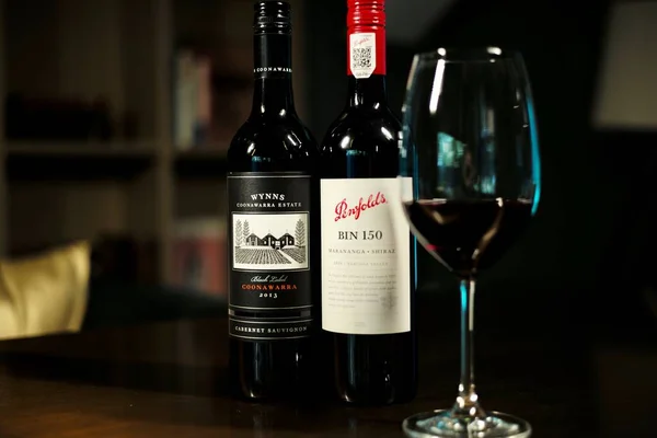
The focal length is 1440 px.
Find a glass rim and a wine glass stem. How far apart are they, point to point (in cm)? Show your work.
Glass rim: pixel (468, 54), depth ~ 94.0 cm
Wine glass stem: pixel (467, 355), depth ~ 94.2 cm
Difference in the image plane ~ 19.7 cm
Depth difference = 94.2 - 94.0 = 0.2 cm
Total distance = sqrt(difference in the image plane**2 + depth difference**2) = sqrt(19.7**2 + 0.2**2) = 19.7 cm
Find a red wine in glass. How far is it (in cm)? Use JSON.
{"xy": [468, 230], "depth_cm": 95.4}
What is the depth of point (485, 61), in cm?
94.2
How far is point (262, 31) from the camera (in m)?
1.052
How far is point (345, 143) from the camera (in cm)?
101.0
